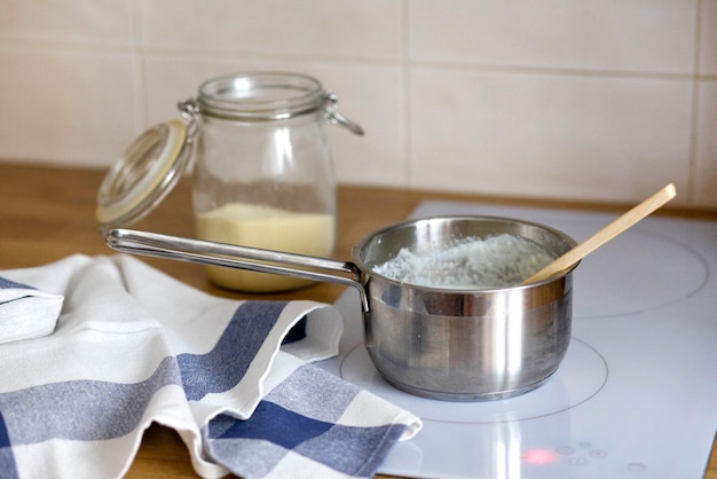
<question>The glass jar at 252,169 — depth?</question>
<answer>128.9 cm or so.</answer>
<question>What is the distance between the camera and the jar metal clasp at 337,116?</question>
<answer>I'd estimate 131.7 cm.</answer>
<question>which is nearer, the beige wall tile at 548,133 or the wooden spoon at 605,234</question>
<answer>The wooden spoon is closest.</answer>
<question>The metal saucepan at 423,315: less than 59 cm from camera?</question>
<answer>no</answer>
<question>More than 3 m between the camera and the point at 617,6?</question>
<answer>no</answer>
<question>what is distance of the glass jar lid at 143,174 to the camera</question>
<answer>Somewhere near 131.6 cm.</answer>
